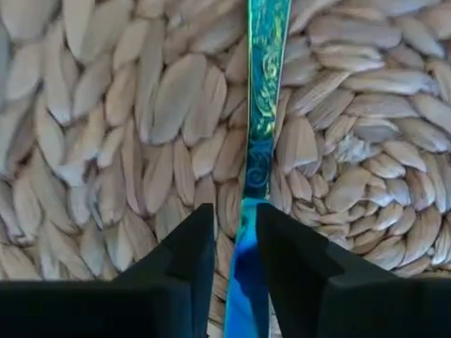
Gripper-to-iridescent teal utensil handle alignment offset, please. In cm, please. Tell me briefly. Shift it 0.7 cm right and 4.2 cm down.
